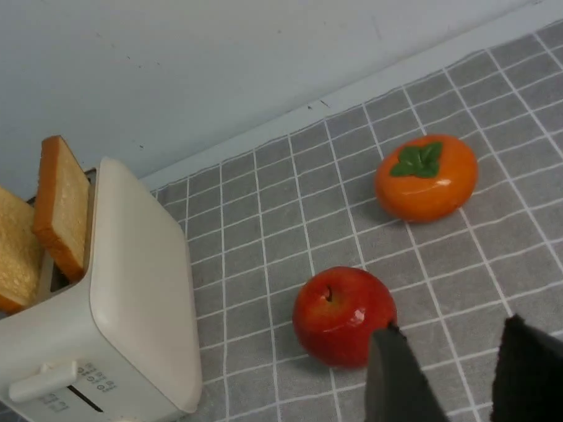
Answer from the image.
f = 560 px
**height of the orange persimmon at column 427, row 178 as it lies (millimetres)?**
Roughly 60 mm.

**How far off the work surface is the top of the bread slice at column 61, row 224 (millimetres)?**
Roughly 217 mm.

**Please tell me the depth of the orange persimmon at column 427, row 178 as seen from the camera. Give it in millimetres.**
Roughly 476 mm.

